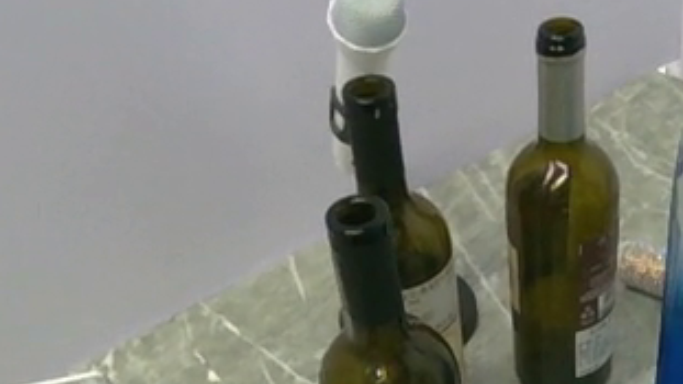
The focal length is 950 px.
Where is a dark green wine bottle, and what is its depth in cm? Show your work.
Position in the image: (389, 363)
Endpoints: (322, 373), (452, 355)
Size in pixels = √((452 − 322)² + (373 − 355)²) = 131 px
Physical size ≈ 6.8 cm
Depth = focal length × physical size ÷ size in pixels = 950 × 6.8 ÷ 131 = 49.3 cm
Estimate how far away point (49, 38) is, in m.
0.647
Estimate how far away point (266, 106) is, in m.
0.783
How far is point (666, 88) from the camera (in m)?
1.030
